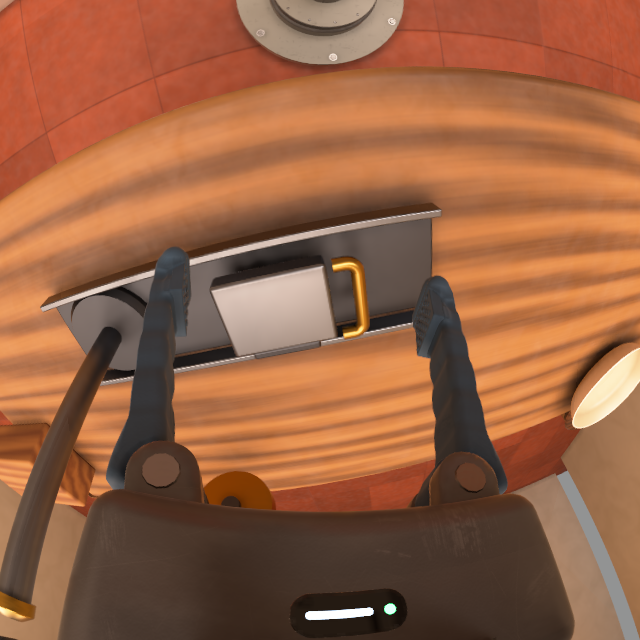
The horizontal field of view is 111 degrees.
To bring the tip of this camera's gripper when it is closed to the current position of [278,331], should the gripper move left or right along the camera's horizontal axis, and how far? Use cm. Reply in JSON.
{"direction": "left", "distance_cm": 3.0}

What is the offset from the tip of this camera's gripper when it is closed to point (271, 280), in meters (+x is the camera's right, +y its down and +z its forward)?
(-0.032, -0.013, 0.089)

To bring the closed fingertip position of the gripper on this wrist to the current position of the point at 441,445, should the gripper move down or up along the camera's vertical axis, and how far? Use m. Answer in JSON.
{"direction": "down", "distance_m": 0.062}

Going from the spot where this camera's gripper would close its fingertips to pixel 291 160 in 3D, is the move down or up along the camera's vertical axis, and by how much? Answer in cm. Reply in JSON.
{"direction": "up", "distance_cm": 11.5}

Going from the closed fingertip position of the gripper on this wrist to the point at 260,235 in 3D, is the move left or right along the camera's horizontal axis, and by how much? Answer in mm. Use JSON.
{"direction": "left", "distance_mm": 44}

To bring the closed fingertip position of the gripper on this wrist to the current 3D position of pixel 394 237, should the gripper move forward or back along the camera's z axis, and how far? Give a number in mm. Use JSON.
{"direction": "forward", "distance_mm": 122}

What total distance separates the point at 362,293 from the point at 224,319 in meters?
0.12

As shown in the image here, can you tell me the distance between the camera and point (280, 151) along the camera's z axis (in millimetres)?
249

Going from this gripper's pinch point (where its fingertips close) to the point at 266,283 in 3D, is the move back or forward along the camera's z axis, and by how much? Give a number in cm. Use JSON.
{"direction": "forward", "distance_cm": 9.0}

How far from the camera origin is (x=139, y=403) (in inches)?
3.18

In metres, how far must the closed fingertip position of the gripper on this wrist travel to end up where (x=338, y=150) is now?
0.15

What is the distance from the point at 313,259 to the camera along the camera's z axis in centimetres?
27.1

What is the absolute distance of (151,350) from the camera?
99 millimetres

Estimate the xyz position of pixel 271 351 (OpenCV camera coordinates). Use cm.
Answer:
(-4.6, 3.0, 30.9)

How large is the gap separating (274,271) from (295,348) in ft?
0.27

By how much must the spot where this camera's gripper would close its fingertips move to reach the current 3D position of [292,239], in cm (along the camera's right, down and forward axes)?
(-1.6, -4.7, 9.1)

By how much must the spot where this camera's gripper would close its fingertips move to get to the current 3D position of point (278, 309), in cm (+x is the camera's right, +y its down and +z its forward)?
(-2.9, 1.0, 10.6)

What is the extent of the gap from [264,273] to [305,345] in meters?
0.08

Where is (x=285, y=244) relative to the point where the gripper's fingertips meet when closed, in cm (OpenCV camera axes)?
(-2.4, -4.9, 11.6)

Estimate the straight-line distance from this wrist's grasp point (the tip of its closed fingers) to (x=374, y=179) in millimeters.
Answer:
152
